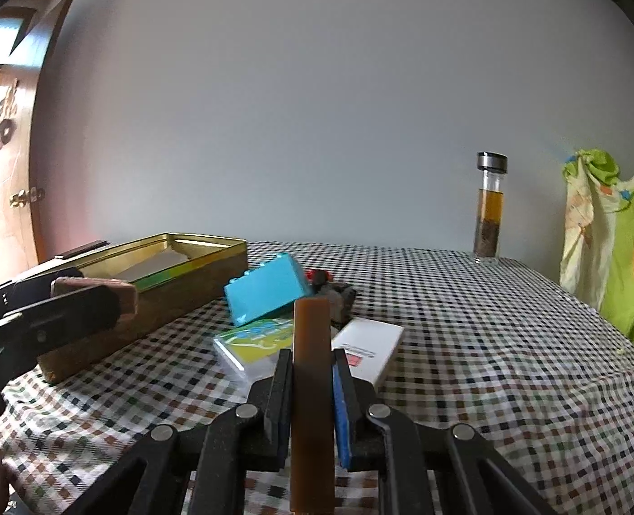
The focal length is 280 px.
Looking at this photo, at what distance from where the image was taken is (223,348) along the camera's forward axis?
6.50 inches

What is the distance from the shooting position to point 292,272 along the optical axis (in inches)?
8.10

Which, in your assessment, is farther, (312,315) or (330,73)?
(330,73)

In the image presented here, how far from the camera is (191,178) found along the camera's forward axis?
1.942 feet

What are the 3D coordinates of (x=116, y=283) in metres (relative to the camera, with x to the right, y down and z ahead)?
(-0.089, 0.009, 0.099)

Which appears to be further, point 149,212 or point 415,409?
point 149,212

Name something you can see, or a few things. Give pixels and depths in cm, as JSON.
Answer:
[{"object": "counter", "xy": [487, 335], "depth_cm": 22.2}, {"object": "amber bar", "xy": [313, 403], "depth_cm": 9.3}]

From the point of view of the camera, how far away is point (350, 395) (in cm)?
8.2

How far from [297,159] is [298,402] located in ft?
1.725

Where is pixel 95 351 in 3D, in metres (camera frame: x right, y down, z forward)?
(-0.181, 0.072, 0.163)

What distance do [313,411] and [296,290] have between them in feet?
0.377

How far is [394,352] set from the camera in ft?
0.571

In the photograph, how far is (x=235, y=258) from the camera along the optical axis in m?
0.322

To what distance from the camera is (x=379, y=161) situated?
1.729 feet

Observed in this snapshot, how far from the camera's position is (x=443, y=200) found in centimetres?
52.4

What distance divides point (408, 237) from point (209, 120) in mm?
514

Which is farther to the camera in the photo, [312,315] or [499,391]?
[499,391]

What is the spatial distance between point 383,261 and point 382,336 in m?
0.287
